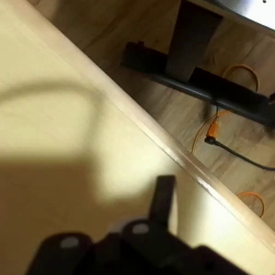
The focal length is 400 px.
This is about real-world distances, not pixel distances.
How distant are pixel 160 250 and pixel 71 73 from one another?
0.495 meters

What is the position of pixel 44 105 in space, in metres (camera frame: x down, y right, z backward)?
(-0.043, -0.121, -0.571)

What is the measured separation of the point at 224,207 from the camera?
0.550 m

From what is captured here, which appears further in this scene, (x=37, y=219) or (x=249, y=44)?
(x=249, y=44)

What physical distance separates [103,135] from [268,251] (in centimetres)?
28.3

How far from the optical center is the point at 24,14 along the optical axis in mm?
586

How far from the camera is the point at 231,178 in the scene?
4.279ft

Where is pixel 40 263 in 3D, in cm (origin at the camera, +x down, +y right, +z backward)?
(3.1, -2.3, -10.4)

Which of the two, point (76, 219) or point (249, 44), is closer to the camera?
point (76, 219)

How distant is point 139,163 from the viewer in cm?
56.0

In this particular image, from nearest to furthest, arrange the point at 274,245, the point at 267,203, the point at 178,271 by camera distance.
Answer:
the point at 178,271 < the point at 274,245 < the point at 267,203

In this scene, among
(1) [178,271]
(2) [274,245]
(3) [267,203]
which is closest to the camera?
(1) [178,271]

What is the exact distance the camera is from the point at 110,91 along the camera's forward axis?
0.576 meters

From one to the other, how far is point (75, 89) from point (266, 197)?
92.7 cm

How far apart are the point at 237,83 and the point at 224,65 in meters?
0.080

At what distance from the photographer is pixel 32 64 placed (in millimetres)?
578

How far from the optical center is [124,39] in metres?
1.336

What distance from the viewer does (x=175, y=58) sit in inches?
40.82

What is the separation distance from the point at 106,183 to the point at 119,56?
837 mm

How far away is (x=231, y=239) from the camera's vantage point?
54.4cm

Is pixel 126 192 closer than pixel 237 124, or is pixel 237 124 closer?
pixel 126 192

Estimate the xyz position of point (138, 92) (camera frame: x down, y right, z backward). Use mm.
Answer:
(-147, 5, -1330)

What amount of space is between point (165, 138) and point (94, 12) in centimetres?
89.0
